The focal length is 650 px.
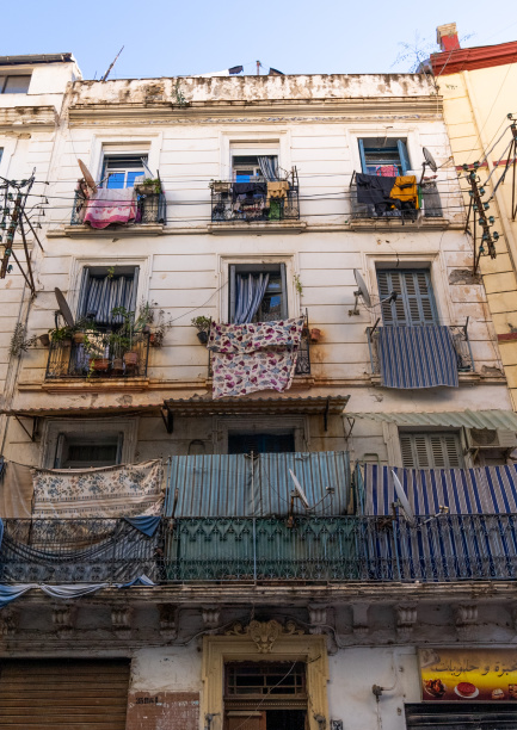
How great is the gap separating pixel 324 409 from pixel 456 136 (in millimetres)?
7838

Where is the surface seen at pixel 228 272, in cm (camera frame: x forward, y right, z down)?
(1323, -61, -190)

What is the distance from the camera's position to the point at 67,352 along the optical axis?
12173 millimetres

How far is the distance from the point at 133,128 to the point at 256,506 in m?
9.82

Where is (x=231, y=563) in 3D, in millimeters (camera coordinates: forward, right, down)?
(9586, -408, 2950)

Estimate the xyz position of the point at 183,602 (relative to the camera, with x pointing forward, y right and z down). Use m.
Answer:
(9.24, -1.08, 3.41)

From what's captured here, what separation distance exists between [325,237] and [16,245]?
21.4 ft

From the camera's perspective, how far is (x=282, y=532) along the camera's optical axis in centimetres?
979

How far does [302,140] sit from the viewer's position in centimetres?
1500

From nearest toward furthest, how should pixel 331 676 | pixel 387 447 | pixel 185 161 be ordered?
pixel 331 676 < pixel 387 447 < pixel 185 161

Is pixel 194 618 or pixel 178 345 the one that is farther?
pixel 178 345

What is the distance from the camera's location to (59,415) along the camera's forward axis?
11212 millimetres

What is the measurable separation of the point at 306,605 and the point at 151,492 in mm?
2946

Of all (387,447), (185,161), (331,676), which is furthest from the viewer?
(185,161)

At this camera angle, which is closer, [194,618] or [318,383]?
[194,618]

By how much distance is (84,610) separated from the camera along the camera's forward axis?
987 cm

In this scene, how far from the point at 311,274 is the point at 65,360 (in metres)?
5.12

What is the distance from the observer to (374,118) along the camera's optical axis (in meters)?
15.2

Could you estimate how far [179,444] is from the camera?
1129 cm

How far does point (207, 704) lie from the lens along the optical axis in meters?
9.31

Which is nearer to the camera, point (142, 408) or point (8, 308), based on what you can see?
point (142, 408)

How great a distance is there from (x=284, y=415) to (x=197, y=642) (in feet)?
13.0

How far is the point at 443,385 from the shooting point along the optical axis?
1165 cm
